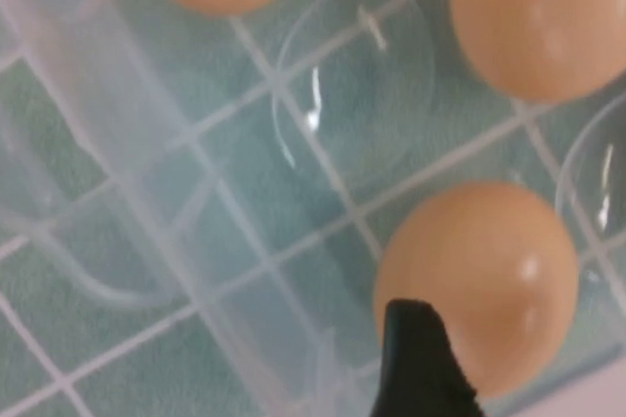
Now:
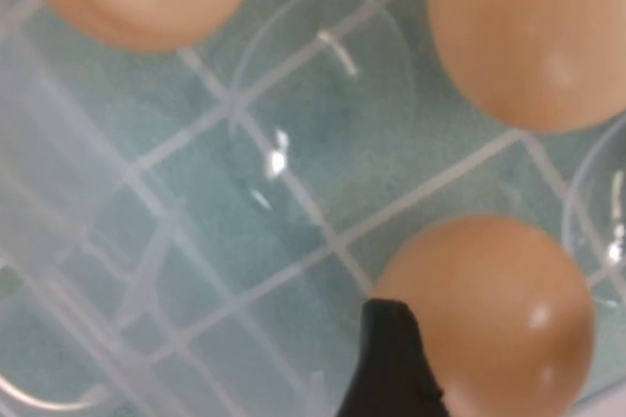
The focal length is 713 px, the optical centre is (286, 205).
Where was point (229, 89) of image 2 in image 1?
[274, 67]
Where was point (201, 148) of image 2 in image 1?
[245, 118]
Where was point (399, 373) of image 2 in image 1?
on the gripper
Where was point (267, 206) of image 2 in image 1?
[297, 175]
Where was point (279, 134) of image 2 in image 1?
[313, 110]
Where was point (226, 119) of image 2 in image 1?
[269, 94]
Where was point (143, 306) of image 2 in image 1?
[181, 260]
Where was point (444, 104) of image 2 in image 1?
[458, 91]
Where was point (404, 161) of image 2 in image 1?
[421, 139]
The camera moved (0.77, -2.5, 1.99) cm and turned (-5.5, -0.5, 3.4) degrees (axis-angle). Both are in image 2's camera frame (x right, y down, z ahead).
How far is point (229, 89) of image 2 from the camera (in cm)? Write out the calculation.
In image 1: (274, 67)
Lens distortion: small
Corrected for the turn = (274, 67) rotated by (5.5, 0.5, -3.4) degrees = (270, -5)
Disparity in y = -5 - 89 = -94 px
Pixels from centre = -5 - 205 = -210 px
Depth = (focal length × move down - pixels from centre × move ahead) / disparity = (713 × (-2.5) - (-210) × 1.99) / (-94) = (-1782.5 - (-417.9)) / (-94) = -1364.6 / (-94) = 14.5 cm
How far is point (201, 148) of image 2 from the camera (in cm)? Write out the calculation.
In image 1: (245, 118)
Lens distortion: small
Corrected for the turn = (245, 118) rotated by (5.5, 0.5, -3.4) degrees = (243, 50)
Disparity in y = 50 - 148 = -98 px
Pixels from centre = 50 - 205 = -155 px
Depth = (focal length × move down - pixels from centre × move ahead) / disparity = (713 × (-2.5) - (-155) × 1.99) / (-98) = (-1782.5 - (-308.45)) / (-98) = -1474.05 / (-98) = 15.0 cm
